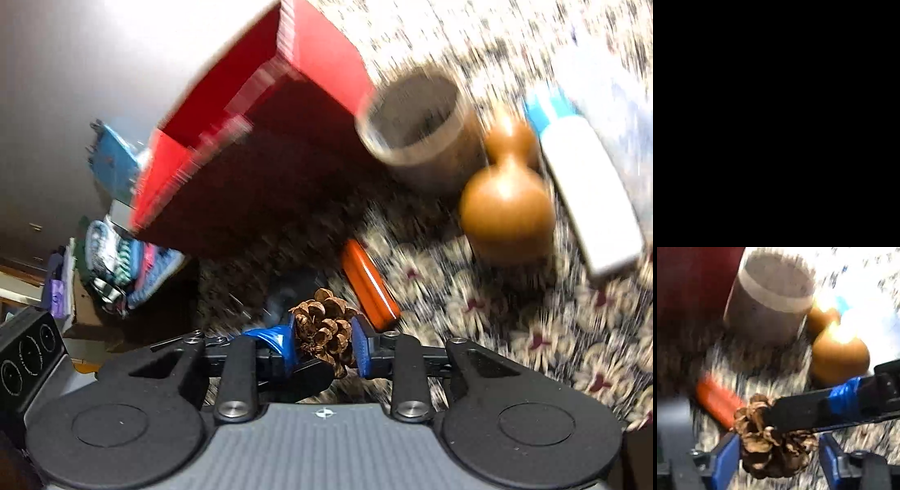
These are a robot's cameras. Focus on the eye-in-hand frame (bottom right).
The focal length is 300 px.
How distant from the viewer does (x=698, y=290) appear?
0.235 metres

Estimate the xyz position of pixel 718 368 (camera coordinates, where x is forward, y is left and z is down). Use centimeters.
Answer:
(25.9, 5.3, 0.0)

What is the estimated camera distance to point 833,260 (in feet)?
1.395

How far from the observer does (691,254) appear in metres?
0.196

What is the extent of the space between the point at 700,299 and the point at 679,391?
81 millimetres

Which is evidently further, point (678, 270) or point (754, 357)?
point (754, 357)

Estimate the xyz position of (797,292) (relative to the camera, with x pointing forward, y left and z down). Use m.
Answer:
(0.243, -0.016, -0.064)

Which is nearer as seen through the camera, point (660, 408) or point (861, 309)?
point (660, 408)

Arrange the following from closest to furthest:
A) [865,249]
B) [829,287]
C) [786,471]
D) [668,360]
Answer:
[786,471] → [668,360] → [829,287] → [865,249]

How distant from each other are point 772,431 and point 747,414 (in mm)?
17

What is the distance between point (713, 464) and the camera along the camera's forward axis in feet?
0.338

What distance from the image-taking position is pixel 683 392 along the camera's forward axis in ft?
0.777

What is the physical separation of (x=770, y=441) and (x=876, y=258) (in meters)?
0.450

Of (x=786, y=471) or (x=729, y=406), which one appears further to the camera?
(x=729, y=406)

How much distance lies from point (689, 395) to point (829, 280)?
10.14 inches

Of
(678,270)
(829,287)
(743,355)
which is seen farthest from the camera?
(829,287)

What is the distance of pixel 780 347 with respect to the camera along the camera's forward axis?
288mm

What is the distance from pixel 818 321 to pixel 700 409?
140 mm

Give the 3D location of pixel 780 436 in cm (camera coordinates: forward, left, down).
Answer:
(14.4, -0.1, 3.4)

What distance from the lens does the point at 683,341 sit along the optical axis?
0.259m

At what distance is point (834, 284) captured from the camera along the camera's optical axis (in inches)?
15.34

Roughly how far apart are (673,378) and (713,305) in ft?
0.256

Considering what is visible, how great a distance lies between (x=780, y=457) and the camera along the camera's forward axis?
149 millimetres
